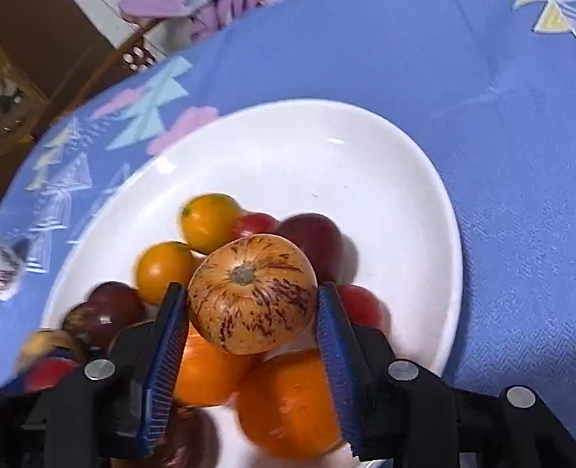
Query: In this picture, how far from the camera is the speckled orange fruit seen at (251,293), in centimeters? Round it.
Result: 11 centimeters.
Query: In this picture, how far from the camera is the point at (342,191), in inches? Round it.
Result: 9 inches.
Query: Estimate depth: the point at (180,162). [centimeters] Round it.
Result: 28 centimeters.
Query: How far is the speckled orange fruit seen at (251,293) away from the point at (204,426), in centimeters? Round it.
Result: 10 centimeters.
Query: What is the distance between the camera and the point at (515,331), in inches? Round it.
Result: 6 inches.
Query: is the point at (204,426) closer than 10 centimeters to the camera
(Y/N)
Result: N.
